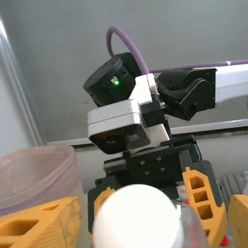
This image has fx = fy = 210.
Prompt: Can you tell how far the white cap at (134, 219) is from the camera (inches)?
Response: About 3 in from the camera.

